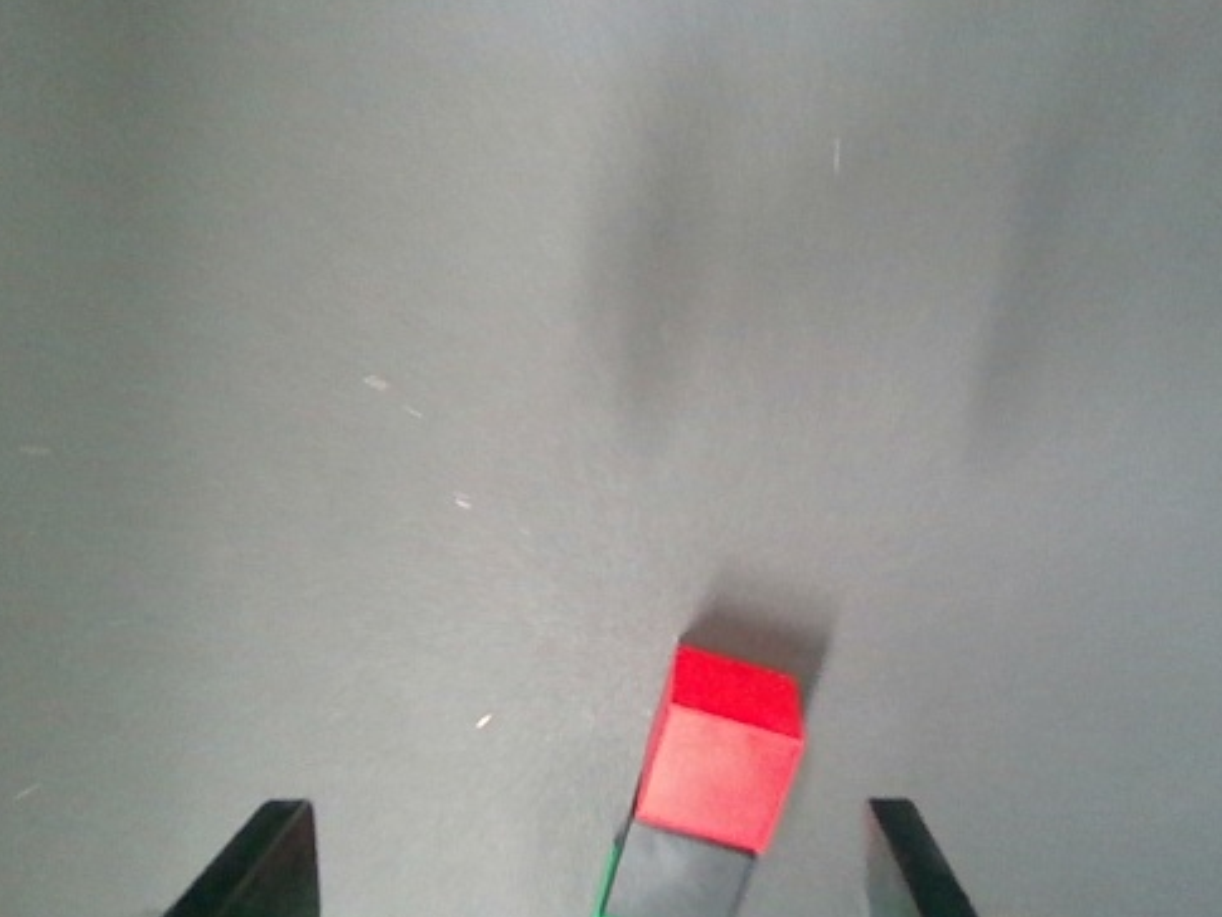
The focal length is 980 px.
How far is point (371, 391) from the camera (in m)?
0.26
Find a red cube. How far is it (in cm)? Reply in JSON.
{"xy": [724, 736], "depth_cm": 22.7}
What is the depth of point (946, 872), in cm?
12.5
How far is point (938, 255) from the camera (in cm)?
23.7
